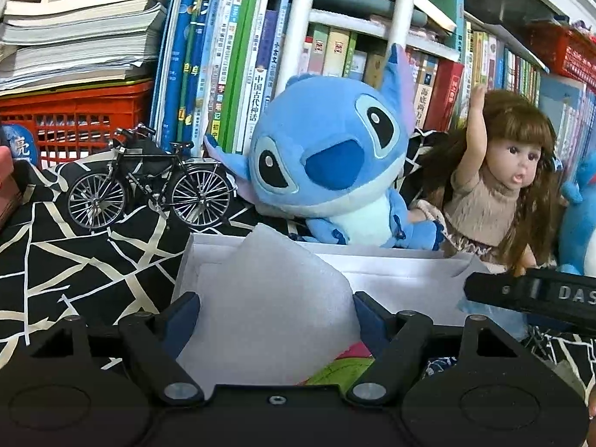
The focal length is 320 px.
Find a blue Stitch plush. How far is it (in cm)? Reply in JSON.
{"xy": [335, 168], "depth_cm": 24.2}
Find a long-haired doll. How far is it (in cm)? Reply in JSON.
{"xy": [499, 190], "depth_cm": 30.2}
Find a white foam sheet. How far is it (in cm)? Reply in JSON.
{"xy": [271, 302], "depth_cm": 13.4}
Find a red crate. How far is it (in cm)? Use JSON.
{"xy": [72, 121], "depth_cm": 29.0}
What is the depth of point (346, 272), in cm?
28.5
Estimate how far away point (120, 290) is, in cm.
23.3
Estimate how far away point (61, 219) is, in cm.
29.3
